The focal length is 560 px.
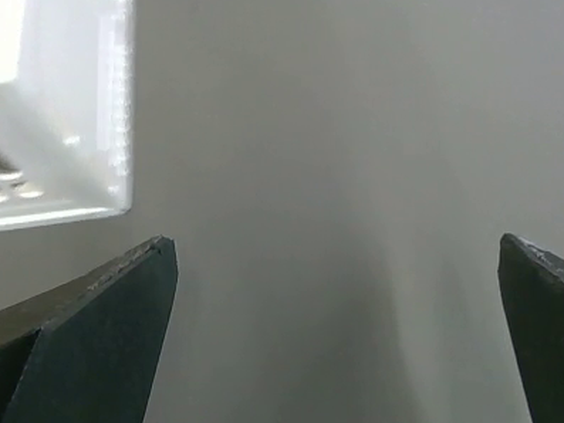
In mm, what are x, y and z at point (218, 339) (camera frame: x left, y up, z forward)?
(21, -44, 195)

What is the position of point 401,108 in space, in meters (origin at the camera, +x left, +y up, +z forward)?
(-0.049, 0.043, 0.225)

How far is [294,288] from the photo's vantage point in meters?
0.200

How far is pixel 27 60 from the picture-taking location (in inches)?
5.95

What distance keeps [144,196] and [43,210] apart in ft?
0.116

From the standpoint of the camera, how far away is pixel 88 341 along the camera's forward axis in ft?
0.340

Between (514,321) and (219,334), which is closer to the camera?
(514,321)

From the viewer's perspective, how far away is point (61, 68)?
0.175 meters

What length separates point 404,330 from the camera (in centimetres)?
19.1

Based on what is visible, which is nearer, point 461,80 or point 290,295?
point 290,295

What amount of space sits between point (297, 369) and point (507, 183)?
105mm

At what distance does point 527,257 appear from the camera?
12.2 centimetres

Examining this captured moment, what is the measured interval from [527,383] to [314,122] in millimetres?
133

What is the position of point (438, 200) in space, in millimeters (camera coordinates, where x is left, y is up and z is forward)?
(-60, 4, 208)

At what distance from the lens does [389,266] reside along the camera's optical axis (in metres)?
0.200

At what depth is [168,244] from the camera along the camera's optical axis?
15.1cm

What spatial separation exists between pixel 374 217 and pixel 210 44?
107 millimetres

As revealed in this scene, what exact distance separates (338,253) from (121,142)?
0.317 ft

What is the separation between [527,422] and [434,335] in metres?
0.040

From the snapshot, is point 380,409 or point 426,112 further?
point 426,112

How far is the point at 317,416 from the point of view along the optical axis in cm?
18.3

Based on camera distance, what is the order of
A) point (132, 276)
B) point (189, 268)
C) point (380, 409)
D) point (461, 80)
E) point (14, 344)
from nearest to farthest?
point (14, 344) → point (132, 276) → point (380, 409) → point (189, 268) → point (461, 80)

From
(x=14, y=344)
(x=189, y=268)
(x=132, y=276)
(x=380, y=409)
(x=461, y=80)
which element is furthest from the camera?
(x=461, y=80)
